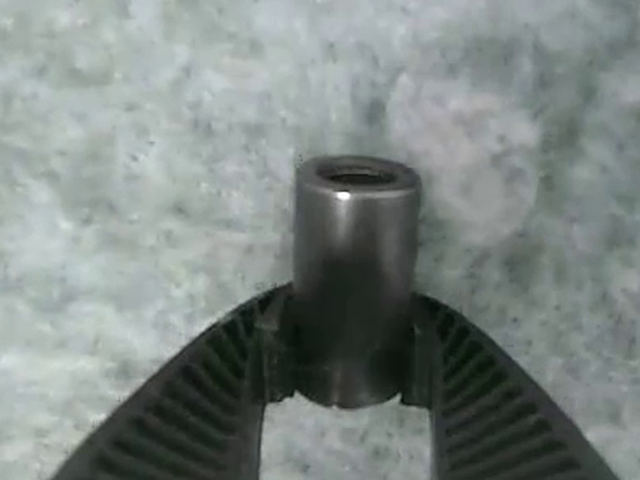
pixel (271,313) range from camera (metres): 0.117
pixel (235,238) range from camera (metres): 0.132
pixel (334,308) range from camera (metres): 0.112
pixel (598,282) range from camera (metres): 0.127
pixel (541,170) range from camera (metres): 0.125
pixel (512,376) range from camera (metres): 0.103
